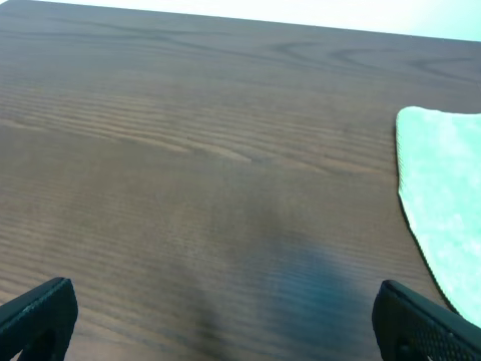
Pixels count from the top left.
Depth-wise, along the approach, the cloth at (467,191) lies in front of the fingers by 7.5 inches.
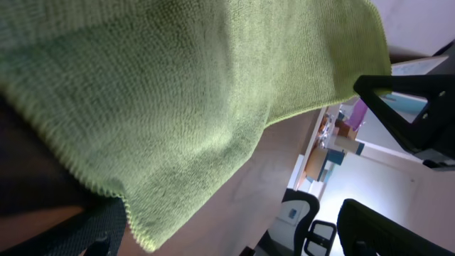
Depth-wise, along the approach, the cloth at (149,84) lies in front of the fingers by 0.9 inches.
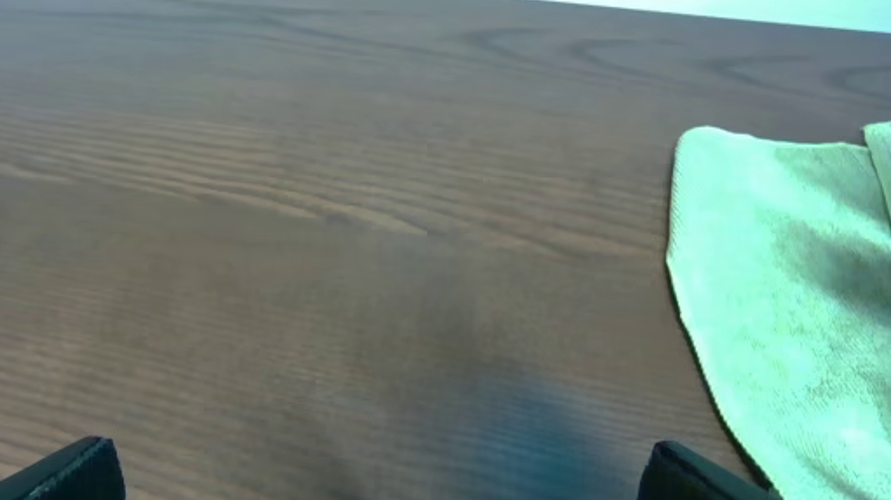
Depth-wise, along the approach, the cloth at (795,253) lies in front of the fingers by 8.3 inches.
